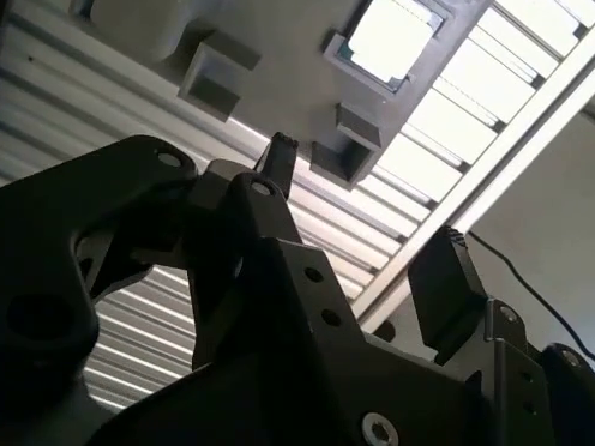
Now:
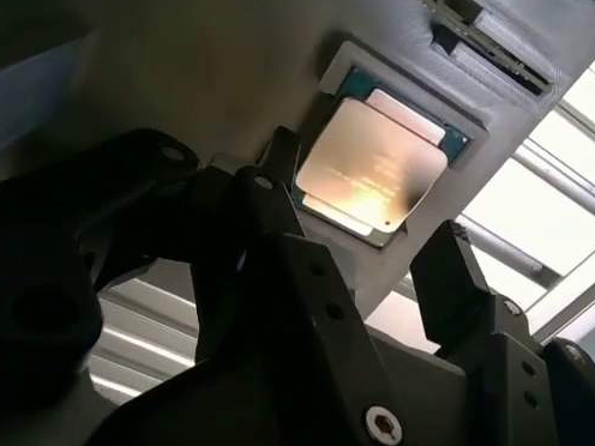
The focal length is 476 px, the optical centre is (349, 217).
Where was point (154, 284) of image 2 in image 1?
[252, 127]
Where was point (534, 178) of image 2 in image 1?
[485, 53]
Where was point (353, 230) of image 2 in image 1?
[378, 79]
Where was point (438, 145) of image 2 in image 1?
[427, 23]
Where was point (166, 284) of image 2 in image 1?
[259, 127]
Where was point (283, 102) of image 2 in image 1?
[341, 0]
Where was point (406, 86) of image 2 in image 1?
out of view
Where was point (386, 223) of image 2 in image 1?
[398, 72]
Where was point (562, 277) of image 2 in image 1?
[506, 126]
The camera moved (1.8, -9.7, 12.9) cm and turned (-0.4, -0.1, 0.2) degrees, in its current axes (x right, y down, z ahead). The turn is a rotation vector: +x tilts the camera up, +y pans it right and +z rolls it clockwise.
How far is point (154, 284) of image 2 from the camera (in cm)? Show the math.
Match in image 1: (252, 127)
Lens distortion: small
With the camera's turn undone = (252, 127) rotated by (0.4, 0.1, -0.2) degrees = (252, 124)
Shift in y = 124 − 284 = -160 px
Pixels from centre = 124 − 217 = -93 px
Depth = (focal length × move down − pixels from centre × move ahead) ÷ shift = (476 × (-9.7) − (-93) × 12.9) ÷ (-160) = (-4617.2 − (-1199.7)) ÷ (-160) = -3417.5 ÷ (-160) = 21.4 cm
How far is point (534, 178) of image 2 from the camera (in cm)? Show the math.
Match in image 1: (485, 53)
Lens distortion: small
With the camera's turn undone = (485, 53) rotated by (0.4, 0.1, -0.2) degrees = (486, 49)
Shift in y = 49 − 178 = -129 px
Pixels from centre = 49 − 217 = -168 px
Depth = (focal length × move down − pixels from centre × move ahead) ÷ shift = (476 × (-9.7) − (-168) × 12.9) ÷ (-129) = (-4617.2 − (-2167.2)) ÷ (-129) = -2450 ÷ (-129) = 19.0 cm
